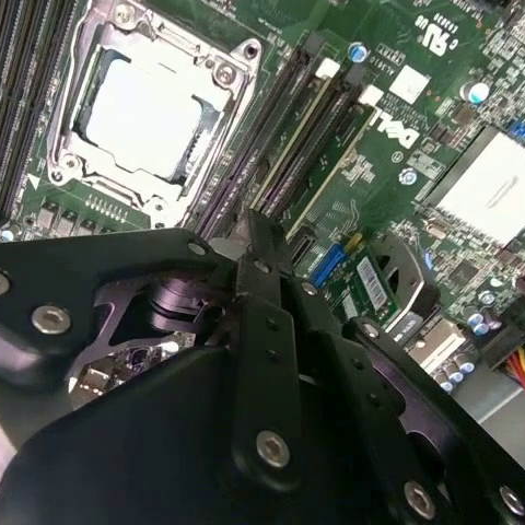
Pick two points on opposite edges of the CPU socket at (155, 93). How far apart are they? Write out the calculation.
True span ≈ 8.4 cm
Endpoints: (122, 203), (177, 25)
Apparent span = √((177 − 122)² + (203 − 25)²) = 186 px
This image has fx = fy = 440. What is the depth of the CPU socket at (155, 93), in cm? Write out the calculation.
Distance from the camera = focal length × true span / apparent span = 440 × 8.4 / 186 = 19.9 cm
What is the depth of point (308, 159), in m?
0.20
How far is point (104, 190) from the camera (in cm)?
21.3
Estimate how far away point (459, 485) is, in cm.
8.9
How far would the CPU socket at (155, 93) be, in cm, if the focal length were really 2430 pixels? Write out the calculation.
Distance from the camera = focal length × true span / apparent span = 2430 × 8.4 / 186 = 109.7 cm
